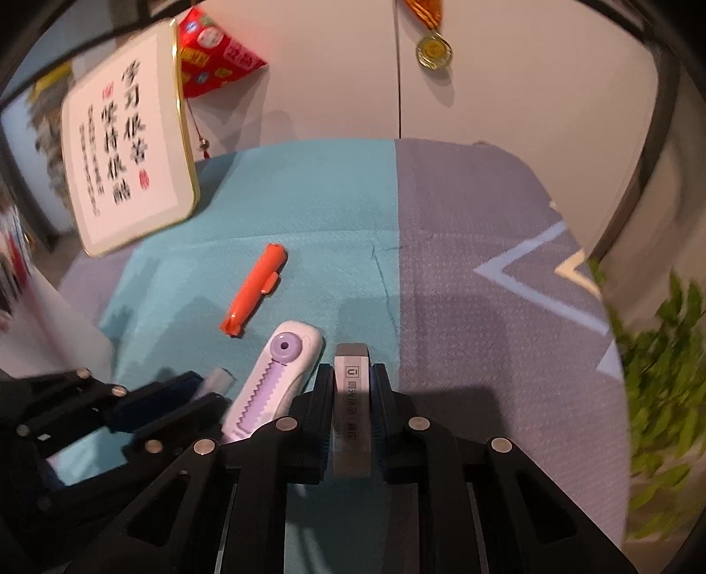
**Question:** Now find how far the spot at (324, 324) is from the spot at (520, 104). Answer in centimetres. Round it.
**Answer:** Just about 49 centimetres.

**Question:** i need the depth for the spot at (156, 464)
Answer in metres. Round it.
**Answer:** Roughly 0.07 metres.

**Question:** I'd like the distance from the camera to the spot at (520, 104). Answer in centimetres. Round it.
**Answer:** Its depth is about 31 centimetres.

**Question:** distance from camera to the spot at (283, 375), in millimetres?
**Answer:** About 118 millimetres from the camera.

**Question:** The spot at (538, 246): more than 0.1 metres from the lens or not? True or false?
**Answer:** True

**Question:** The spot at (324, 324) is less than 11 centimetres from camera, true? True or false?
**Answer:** False

